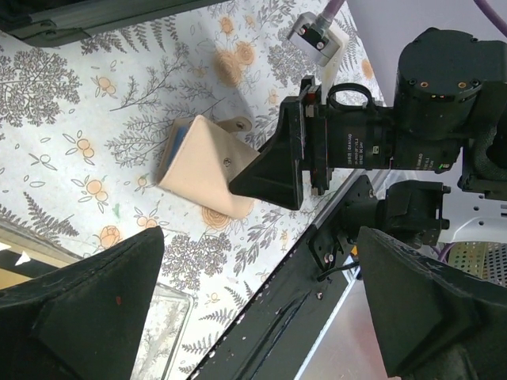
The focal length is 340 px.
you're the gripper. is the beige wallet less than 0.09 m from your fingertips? no
